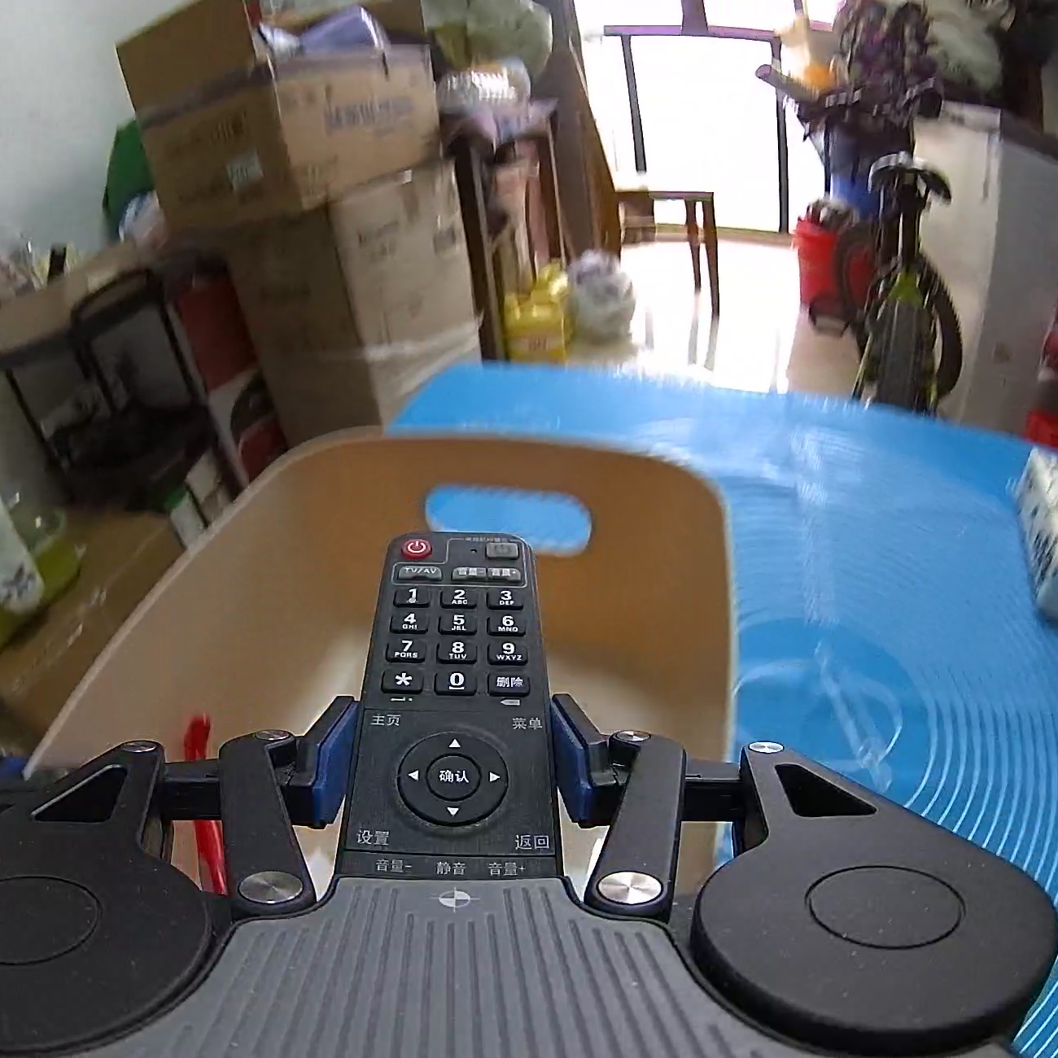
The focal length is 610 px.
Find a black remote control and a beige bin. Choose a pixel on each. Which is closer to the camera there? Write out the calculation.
Black remote control: pixel (450, 784), depth ≈ 10.1 cm
Beige bin: pixel (255, 630), depth ≈ 27.0 cm
Depths: 10.1 < 27.0
Closer: black remote control
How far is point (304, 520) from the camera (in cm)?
28.8
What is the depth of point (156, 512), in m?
0.971
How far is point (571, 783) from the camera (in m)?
0.096
